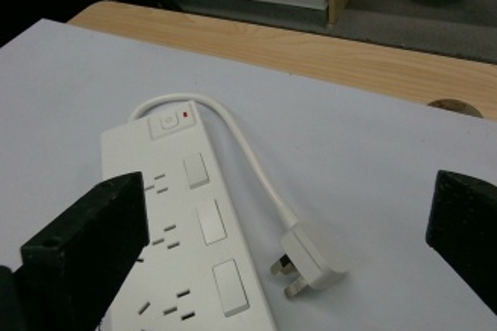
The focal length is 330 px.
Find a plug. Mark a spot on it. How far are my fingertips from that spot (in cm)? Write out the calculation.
Where the fingertips would meet: at (284, 189), depth: about 11.2 cm
Plug: at (314, 258), depth: about 17.5 cm
Ahead = object depth - fingertip depth = 17.5 - 11.2 = 6.3 cm
Right of the fingertips: about 2.1 cm
Down from the fingertips: about 4.2 cm
Straight-line distance = sqrt(ahead^2 + right^2 + down^2) = sqrt(6.3^2 + 2.1^2 + 4.2^2) = 7.9 cm
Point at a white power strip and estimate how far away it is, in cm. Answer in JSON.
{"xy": [191, 299], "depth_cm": 18.2}
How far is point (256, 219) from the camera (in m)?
0.234
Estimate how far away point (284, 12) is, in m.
1.475
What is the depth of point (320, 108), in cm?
28.7
